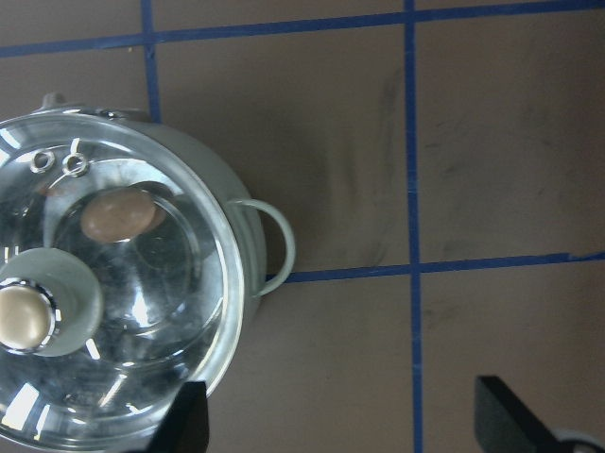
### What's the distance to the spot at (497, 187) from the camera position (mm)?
410 mm.

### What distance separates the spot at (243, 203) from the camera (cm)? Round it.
32 cm.

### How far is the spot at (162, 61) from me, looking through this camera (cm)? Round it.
40 cm.

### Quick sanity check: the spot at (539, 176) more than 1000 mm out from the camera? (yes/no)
No.

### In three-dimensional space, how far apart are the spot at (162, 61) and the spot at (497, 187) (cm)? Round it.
33 cm.

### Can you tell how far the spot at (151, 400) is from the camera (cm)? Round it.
33 cm.

